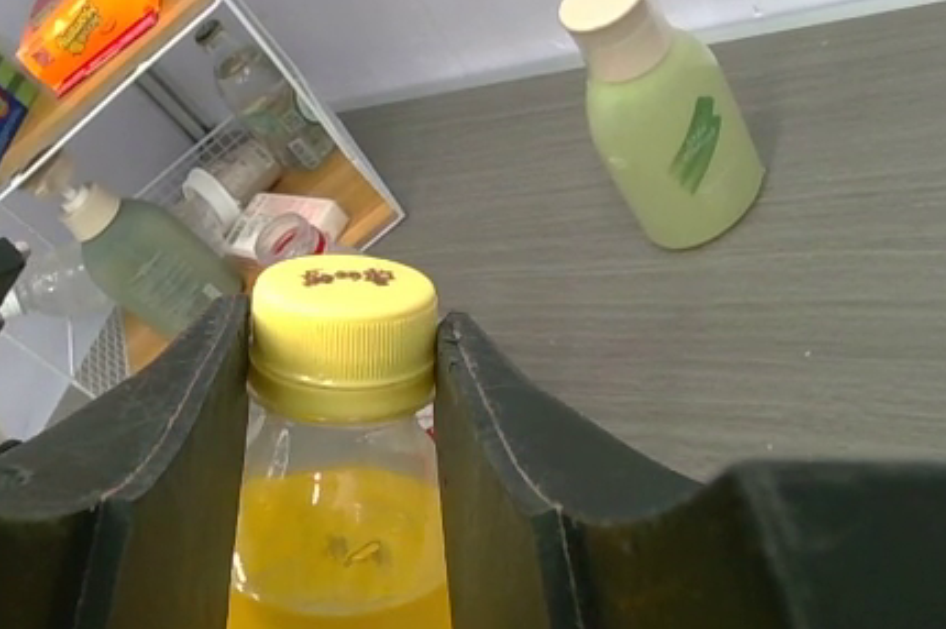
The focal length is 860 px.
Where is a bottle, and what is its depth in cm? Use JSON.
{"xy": [669, 130], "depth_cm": 47.8}
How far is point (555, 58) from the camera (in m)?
0.765
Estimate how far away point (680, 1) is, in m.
0.685
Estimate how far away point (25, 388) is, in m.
0.897
